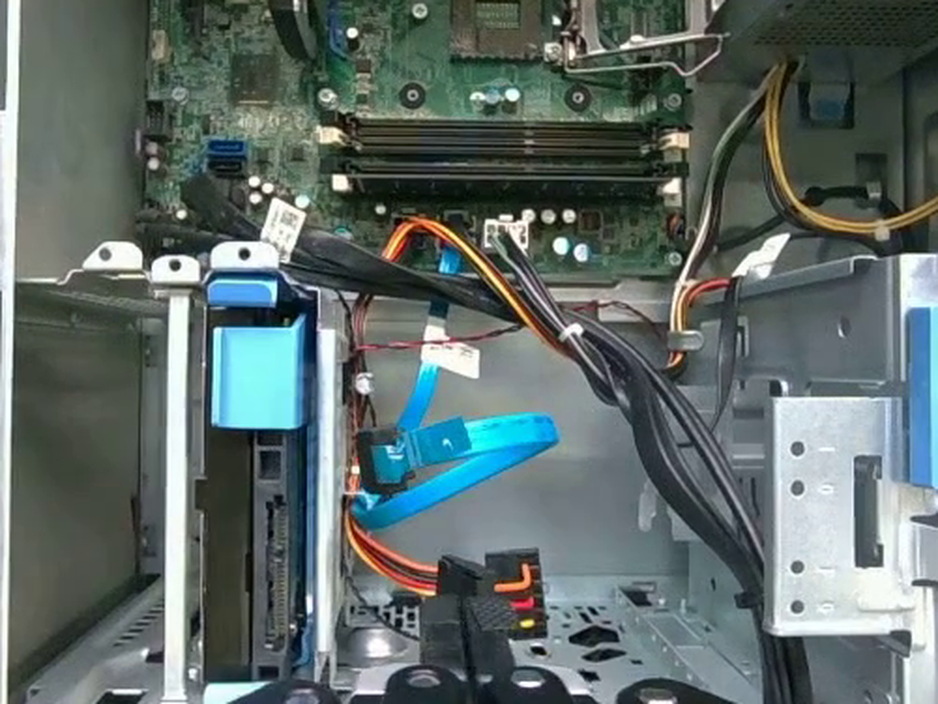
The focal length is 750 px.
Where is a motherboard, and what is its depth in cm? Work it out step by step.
Location: (364, 66)
Edge pixels: (149, 80), (686, 85)
Size in the image = √((686 − 149)² + (85 − 80)²) = 537 px
True size ≈ 24.3 cm
Distance from the camera = focal length × true size ÷ size in the image = 750 × 24.3 ÷ 537 = 33.9 cm
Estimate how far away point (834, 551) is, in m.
0.19
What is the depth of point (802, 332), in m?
0.24
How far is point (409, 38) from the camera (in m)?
0.34
